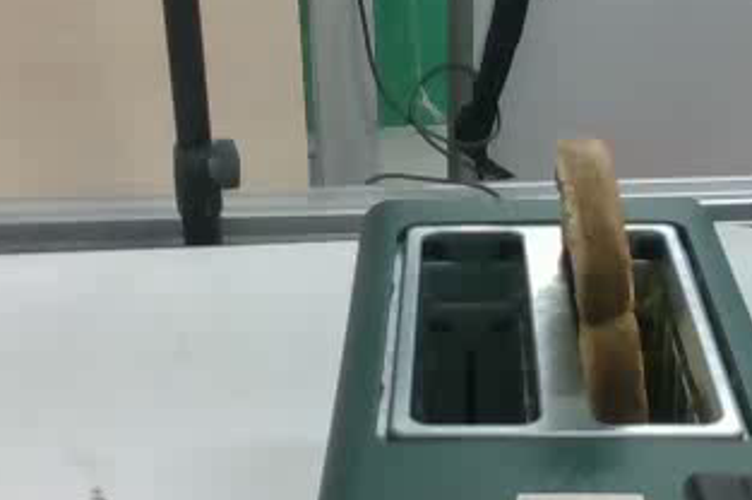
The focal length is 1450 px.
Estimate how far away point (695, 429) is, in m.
0.352
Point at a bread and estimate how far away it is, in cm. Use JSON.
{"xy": [599, 256], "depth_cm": 36.6}
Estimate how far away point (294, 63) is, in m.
1.066
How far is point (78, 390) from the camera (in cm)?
66.9
